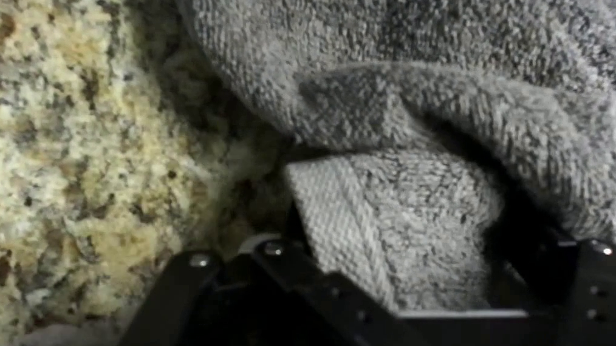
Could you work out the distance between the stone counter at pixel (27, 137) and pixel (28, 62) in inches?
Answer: 1.1 inches
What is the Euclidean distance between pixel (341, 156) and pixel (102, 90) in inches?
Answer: 3.6 inches
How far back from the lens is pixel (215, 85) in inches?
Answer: 6.7 inches
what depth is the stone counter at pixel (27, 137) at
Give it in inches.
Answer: 6.4 inches
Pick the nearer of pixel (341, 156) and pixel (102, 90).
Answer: pixel (341, 156)
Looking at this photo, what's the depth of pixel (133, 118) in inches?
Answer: 6.5 inches
